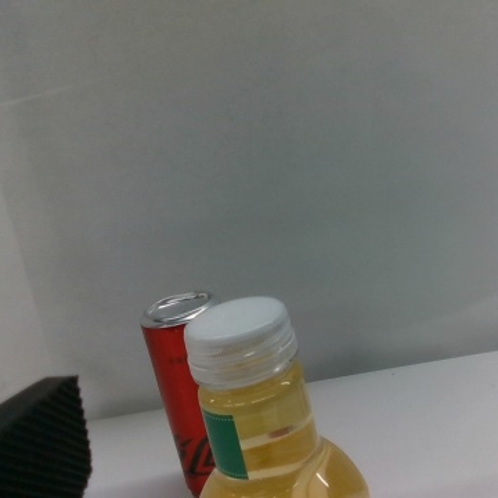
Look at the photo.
Q1. To make the red can at 173,310 bump the bottle at 277,462 by a sideways shove, should the shove go leftward or rightward, as the camera sees it?
A1. Rightward

Q2. Suppose the gripper picks items starting from the bottom of the frame and working up. Which of the red can at 173,310 or the bottle at 277,462 does it pick first?
A2. The bottle

Q3. To make more packing room between the gripper and the red can at 173,310, which direction should the red can at 173,310 be pushed, as seen from the camera, left or right?
A3. Left

Q4. Suppose we store range-from-camera for the red can at 173,310 and the bottle at 277,462. Which gets the minimum of the two ranges, the bottle at 277,462 or the red can at 173,310?
A4. The bottle

